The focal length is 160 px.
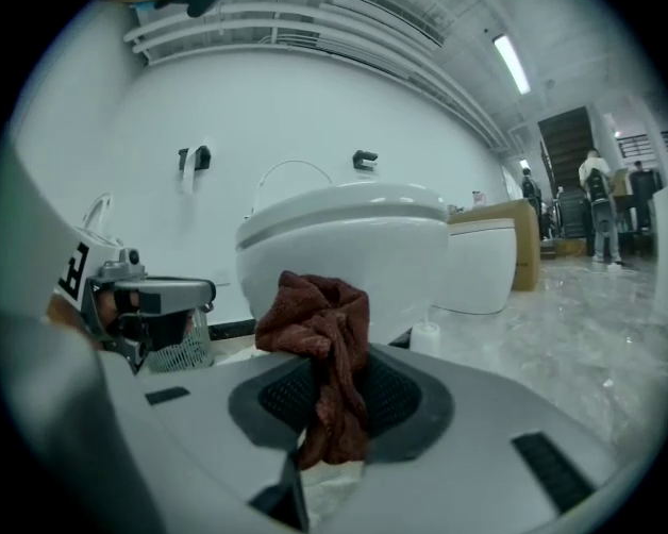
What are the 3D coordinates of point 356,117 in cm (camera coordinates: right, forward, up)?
(18.5, 106.9, 128.7)

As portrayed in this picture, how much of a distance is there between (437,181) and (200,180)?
2065 millimetres

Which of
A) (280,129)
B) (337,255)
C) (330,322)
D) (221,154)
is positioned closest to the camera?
(330,322)

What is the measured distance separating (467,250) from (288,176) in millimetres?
1095

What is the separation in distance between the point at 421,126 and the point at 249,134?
6.098 ft

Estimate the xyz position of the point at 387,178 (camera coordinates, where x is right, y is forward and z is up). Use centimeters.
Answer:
(43.6, 117.1, 72.9)

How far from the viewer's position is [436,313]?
800 millimetres

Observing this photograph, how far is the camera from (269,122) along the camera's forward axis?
84.2 cm

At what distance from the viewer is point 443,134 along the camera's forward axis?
59.61 inches

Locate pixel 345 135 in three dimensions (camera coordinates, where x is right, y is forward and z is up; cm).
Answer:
(7.9, 103.5, 102.1)

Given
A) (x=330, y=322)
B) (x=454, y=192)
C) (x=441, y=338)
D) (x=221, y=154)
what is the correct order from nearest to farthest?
(x=330, y=322)
(x=441, y=338)
(x=221, y=154)
(x=454, y=192)

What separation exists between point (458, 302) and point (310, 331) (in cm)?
97.4

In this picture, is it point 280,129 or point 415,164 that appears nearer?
point 280,129

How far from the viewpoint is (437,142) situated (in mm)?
1455

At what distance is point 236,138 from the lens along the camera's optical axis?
780 mm

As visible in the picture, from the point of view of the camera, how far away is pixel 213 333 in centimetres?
77.1

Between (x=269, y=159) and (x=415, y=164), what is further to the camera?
(x=415, y=164)

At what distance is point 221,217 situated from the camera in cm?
78.8

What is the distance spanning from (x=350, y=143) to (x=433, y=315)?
133.1cm

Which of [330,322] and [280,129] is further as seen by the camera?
[280,129]

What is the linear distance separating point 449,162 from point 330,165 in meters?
1.673

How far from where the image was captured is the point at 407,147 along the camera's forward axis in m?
1.263

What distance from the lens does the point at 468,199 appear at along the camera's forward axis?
165.9 centimetres
